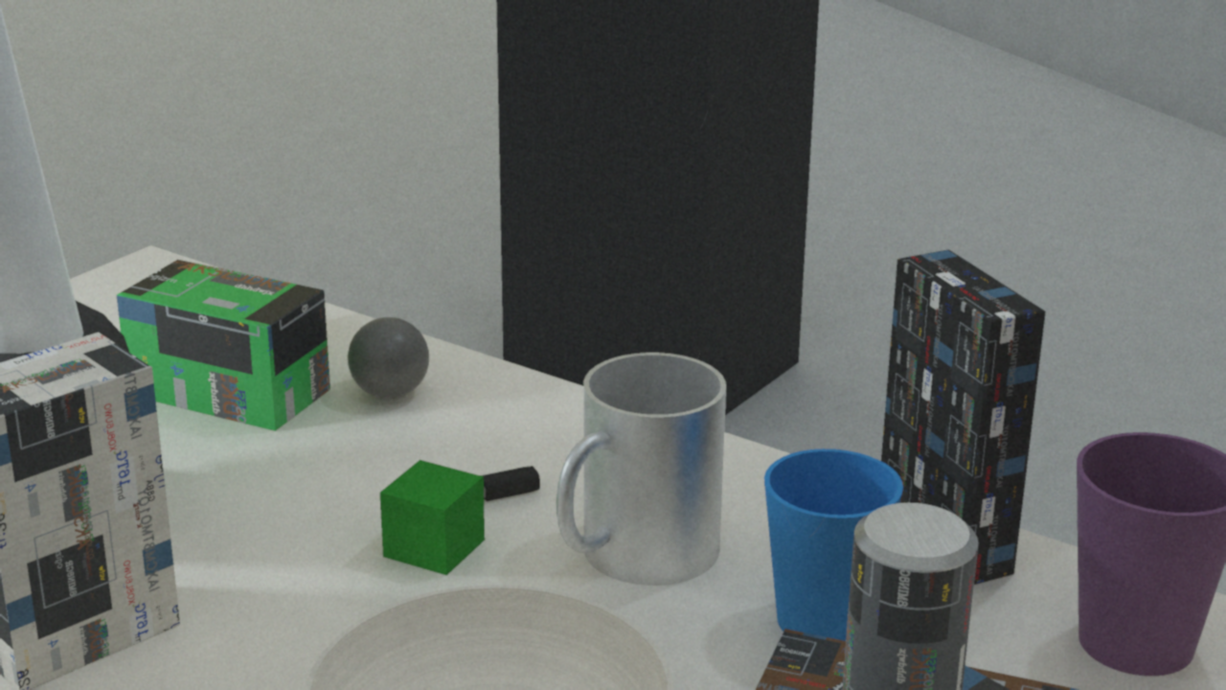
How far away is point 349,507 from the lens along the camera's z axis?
1170 mm

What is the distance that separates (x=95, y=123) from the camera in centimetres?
421.9

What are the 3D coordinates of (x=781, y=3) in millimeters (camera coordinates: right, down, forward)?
(249, -506, 2771)

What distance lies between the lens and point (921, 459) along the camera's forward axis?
111.0 cm

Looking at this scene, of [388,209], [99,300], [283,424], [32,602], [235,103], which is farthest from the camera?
[235,103]

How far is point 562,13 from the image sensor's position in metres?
2.761

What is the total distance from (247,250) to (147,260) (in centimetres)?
206.8

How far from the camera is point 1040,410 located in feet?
9.829

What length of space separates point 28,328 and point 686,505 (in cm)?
38.9

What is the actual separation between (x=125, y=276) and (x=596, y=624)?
0.661m

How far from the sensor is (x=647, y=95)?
272.4cm

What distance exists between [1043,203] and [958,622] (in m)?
3.130

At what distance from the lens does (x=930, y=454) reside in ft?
3.609

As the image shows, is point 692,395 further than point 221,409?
No

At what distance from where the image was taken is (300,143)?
4.110 metres

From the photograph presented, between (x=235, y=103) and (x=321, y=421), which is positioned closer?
(x=321, y=421)

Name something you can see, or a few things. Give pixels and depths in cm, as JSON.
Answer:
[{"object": "ball", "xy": [388, 357], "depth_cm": 127.0}, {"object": "cup", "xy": [1147, 551], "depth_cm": 97.3}]

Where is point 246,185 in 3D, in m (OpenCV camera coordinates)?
(-0.759, -0.331, 3.874)
